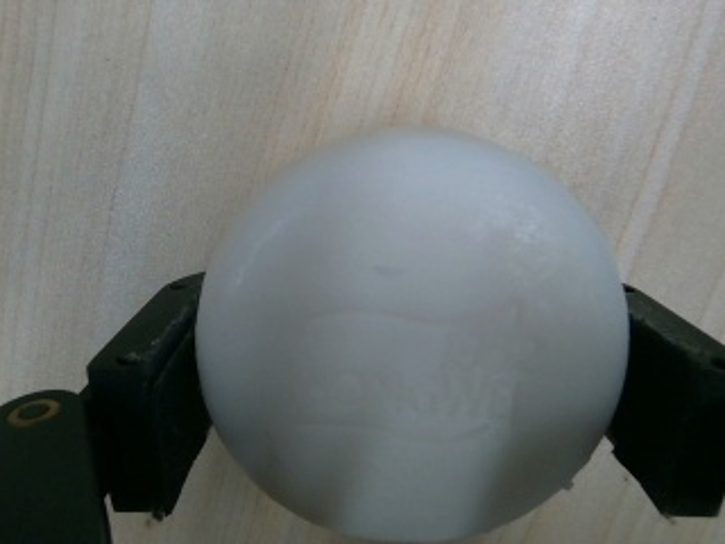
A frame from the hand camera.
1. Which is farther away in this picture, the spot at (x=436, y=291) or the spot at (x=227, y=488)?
The spot at (x=227, y=488)
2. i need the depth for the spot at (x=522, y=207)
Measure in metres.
About 0.067m
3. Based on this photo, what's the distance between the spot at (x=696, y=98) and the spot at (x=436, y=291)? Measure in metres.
About 0.076m
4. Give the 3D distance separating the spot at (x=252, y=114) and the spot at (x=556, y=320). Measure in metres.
About 0.068m
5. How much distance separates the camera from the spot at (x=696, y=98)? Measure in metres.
About 0.099m
